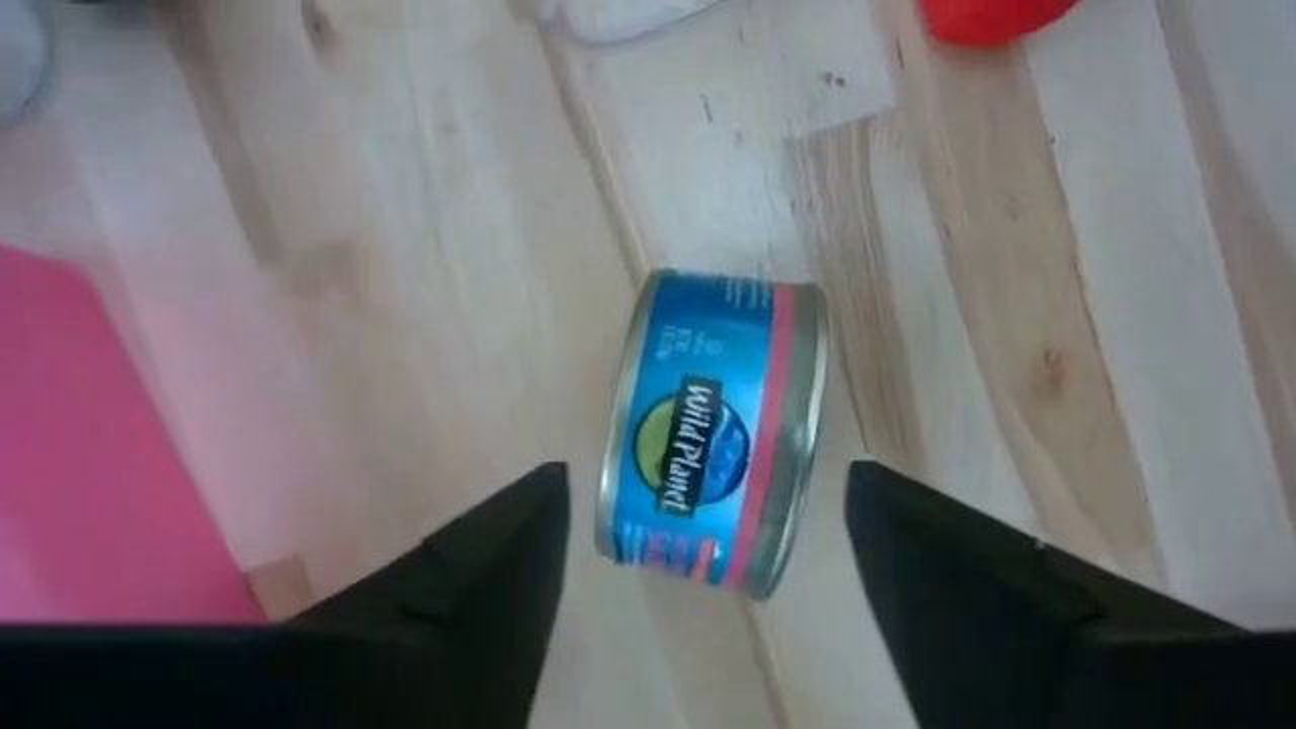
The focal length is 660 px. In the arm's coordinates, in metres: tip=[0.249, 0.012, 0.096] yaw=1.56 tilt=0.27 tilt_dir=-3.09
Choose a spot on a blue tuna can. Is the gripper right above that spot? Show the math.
Blue tuna can: at (707, 464)
Going straight down, the gripper lands at: (704, 450)
Gap right in the picture ≈ 0.001 m
Gap up in the picture ≈ -0.003 m
Picture right, in the arm's axes = (cos(yaw), sin(yaw)) = (cos(1.56), sin(1.56)) = (0.011, 1.000)
Picture up, in the arm's axes = (-sin(yaw), cos(yaw)) = (-1.000, 0.011)
Move = gap right × picture right + gap up × picture up = 0.001 × (0.011, 1.000) + (-0.003) × (-1.000, 0.011) = (0.003, 0.001) m
Goal = tip + move = (0.249, 0.012) + (0.003, 0.001) = (0.252, 0.013) m
Length of the move = √(0.003² + 0.001²) = 0.003 m
Lined up (within 0.02 m)? 0.003 < 0.02, so yes
